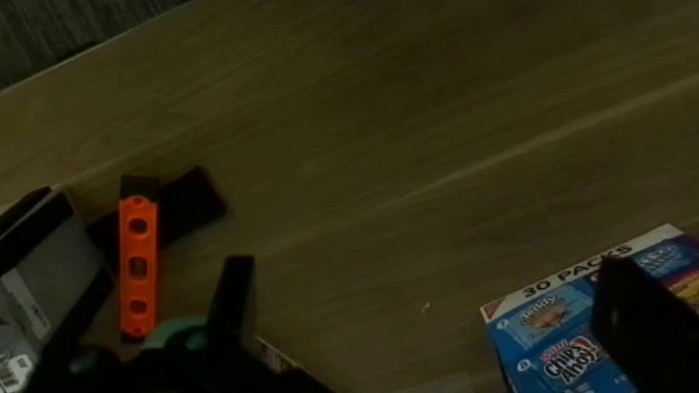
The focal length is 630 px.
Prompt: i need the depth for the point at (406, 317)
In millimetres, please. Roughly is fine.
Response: 792

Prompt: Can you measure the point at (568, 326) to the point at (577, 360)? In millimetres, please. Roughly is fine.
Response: 53

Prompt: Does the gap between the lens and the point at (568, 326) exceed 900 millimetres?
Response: No

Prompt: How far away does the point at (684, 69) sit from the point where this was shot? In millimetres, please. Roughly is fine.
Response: 699

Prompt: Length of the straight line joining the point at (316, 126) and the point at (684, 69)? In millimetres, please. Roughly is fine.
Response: 397

